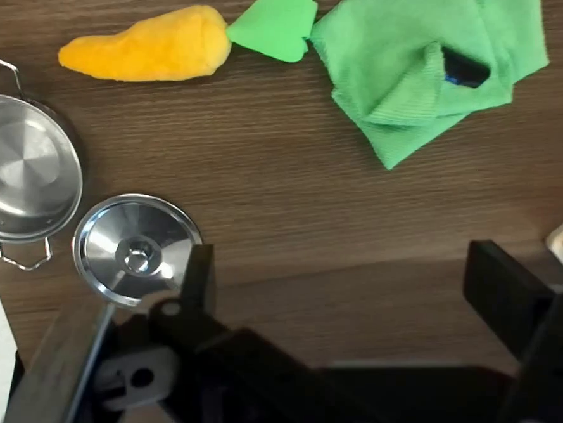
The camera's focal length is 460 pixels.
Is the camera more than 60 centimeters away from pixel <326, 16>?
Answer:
no
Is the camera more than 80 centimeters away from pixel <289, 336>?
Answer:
no
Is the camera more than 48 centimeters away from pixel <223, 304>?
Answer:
no
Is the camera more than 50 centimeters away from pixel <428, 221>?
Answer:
no
